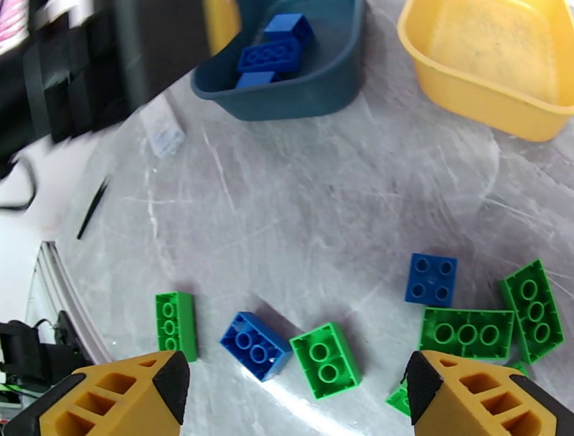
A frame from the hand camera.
Should the gripper translate right or left in the image frame to increase separation from the shallow dark teal plastic tub seen at (327, 82)?

left

Looking at this image, if the gripper moves 51 cm forward, will the fingertips travel beyond the square blue brick seen at (283, 26)? (yes/no)

yes

is the small green brick seen at (321, 350) farther than 30 cm from the gripper fingertips, measured straight-line? (yes/no)

no

Which lateral direction decreases the gripper's distance from the square blue brick seen at (283, 26)?

left

in the photo, does the small green brick seen at (321, 350) have to go down or up to get to the square blue brick seen at (283, 26)?

up

To get the shallow dark teal plastic tub seen at (327, 82) to the small green brick seen at (321, 350), which way does it have to go in the frame: down or up?

down

